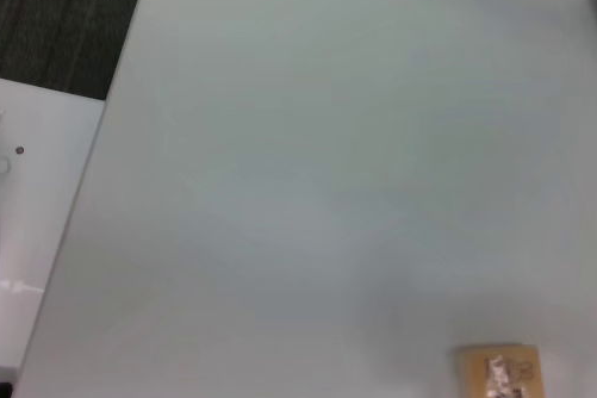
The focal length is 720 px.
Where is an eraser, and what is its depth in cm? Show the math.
Position in the image: (498, 372)
Endpoints: (456, 372), (541, 372)
Size in pixels = 541 - 456 = 85 px
Actual size ≈ 2.5 cm
Depth = focal length * actual size / size in pixels = 720 * 2.5 / 85 = 21.2 cm
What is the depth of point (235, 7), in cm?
24.7
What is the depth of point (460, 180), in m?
0.24
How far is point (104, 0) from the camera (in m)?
1.12
